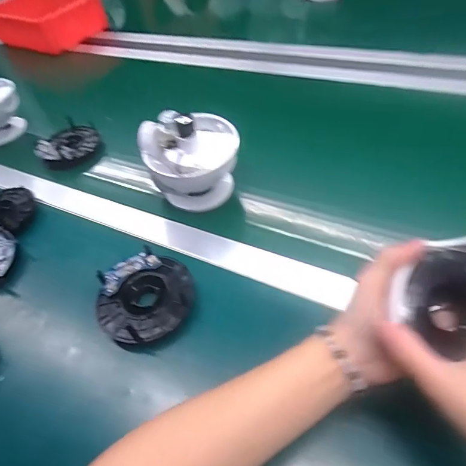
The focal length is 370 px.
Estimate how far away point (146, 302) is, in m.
0.38
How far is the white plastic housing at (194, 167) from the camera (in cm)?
47.7
